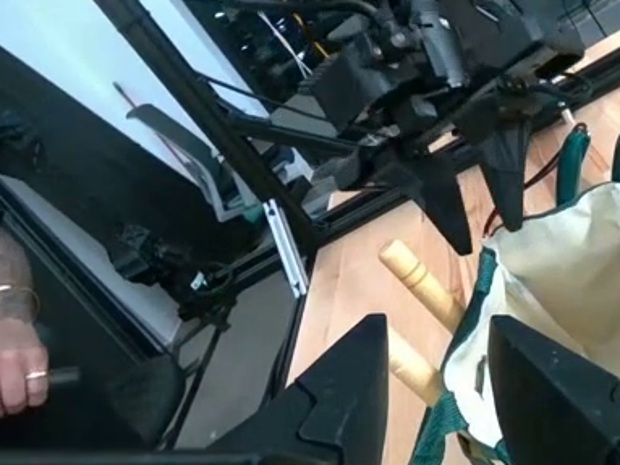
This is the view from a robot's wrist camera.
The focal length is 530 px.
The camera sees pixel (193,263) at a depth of 948mm.
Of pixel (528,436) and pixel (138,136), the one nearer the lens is pixel (528,436).
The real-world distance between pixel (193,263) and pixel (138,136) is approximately 2751mm.
